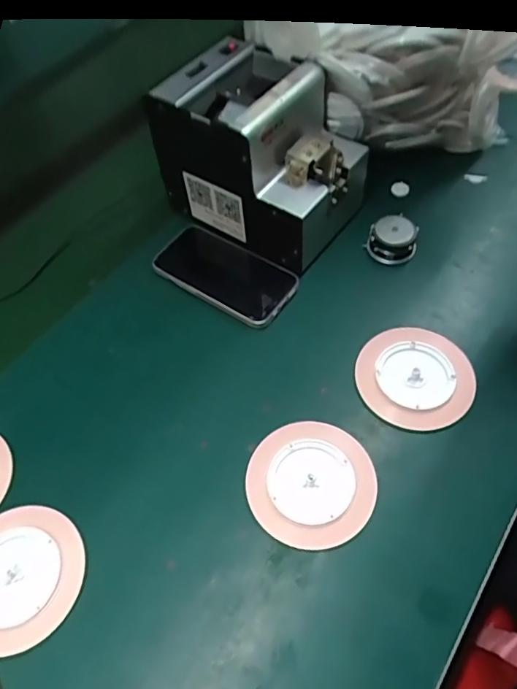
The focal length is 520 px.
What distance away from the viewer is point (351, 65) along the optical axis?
46.4 cm

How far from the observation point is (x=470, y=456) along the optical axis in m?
0.424

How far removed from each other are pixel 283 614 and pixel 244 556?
48 millimetres

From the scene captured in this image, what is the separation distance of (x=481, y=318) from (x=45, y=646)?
1.494ft

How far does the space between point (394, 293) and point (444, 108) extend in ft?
0.639

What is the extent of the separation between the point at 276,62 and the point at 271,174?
115mm

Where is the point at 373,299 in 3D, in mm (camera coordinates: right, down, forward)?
(116, -45, 521)

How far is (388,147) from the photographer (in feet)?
1.905

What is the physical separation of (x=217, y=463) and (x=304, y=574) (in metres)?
0.109

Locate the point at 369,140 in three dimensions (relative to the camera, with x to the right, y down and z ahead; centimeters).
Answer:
(12.4, -22.7, 57.5)

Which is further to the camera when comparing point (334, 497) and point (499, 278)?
point (499, 278)

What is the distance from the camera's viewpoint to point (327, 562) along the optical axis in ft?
1.251

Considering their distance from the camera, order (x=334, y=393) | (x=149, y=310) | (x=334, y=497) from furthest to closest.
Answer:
(x=149, y=310)
(x=334, y=393)
(x=334, y=497)

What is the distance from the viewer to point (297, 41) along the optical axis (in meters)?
0.484

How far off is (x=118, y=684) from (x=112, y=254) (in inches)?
16.27

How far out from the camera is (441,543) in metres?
0.386

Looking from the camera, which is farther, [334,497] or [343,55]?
[343,55]

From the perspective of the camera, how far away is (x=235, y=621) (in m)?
0.363

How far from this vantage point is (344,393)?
463 millimetres

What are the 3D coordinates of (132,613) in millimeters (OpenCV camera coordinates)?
(-90, 192, 367)

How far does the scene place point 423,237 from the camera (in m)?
0.563

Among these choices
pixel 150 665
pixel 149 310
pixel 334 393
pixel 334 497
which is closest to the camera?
pixel 150 665
